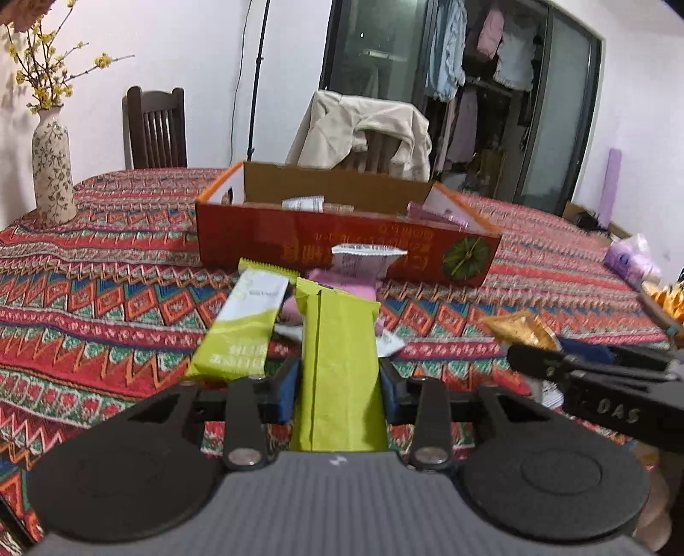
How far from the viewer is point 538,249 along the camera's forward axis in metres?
0.536

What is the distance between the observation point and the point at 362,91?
189.7cm

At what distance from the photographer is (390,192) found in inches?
20.55

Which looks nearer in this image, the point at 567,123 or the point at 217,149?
the point at 217,149

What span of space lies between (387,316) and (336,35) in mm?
2069

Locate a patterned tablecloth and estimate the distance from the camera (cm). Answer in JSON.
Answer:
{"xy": [107, 265], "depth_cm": 28.9}

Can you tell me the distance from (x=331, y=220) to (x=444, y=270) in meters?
0.140

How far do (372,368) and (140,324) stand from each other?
0.663 feet

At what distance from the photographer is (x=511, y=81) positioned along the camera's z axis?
236.2cm

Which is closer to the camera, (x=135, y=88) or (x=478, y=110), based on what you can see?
(x=135, y=88)

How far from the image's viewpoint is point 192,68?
1.008m

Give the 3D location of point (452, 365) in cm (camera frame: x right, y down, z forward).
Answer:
(9.2, 6.6, 24.3)

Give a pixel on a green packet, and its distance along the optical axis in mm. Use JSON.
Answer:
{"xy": [337, 367], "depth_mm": 129}

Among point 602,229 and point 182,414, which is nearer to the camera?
point 182,414

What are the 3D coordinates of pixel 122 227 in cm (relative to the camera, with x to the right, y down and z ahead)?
(-31.2, -8.3, 37.9)

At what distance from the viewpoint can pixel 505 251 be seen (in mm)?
493

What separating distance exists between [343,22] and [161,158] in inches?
60.33

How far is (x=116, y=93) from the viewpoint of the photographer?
23.11 inches

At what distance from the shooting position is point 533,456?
0.051m
